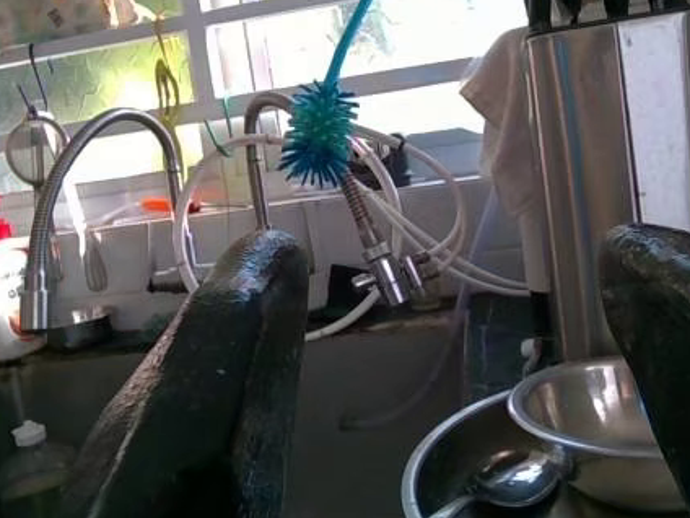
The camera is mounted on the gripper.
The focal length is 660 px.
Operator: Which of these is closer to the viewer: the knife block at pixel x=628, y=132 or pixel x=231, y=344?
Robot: Closer: pixel x=231, y=344
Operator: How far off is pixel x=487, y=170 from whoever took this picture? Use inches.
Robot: 26 inches from the camera.
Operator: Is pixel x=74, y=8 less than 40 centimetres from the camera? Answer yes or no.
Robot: No
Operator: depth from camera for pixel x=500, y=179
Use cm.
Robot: The camera is 54 centimetres from pixel x=500, y=179.
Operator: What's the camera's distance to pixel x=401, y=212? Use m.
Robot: I'd estimate 0.69 metres.
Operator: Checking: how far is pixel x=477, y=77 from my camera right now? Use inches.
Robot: 22 inches from the camera.
